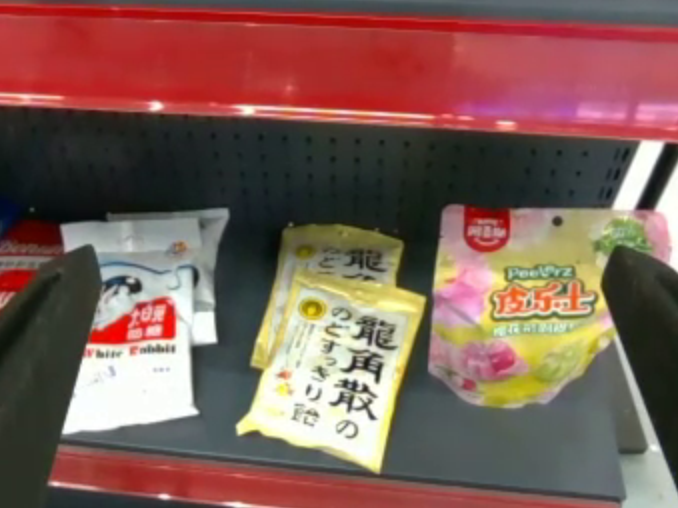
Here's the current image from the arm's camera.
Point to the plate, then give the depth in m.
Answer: I don't see a plate.
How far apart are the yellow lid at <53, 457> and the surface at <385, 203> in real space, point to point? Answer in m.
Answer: I can't spot any yellow lid.
